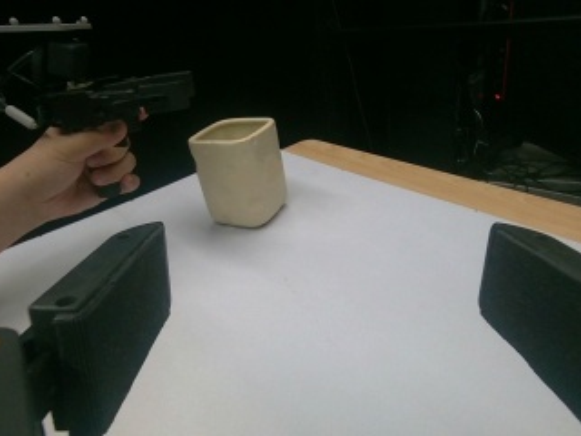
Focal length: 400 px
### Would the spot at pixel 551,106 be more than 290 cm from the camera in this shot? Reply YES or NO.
NO.

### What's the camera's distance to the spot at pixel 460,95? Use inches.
67.7 in, roughly.

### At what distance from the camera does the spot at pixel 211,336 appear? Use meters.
I'd say 0.319 m.

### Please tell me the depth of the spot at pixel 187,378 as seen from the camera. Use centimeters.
The depth is 28.6 cm.

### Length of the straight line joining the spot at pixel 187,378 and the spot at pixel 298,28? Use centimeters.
~117.6 cm

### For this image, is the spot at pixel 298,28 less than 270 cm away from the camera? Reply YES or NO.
YES.

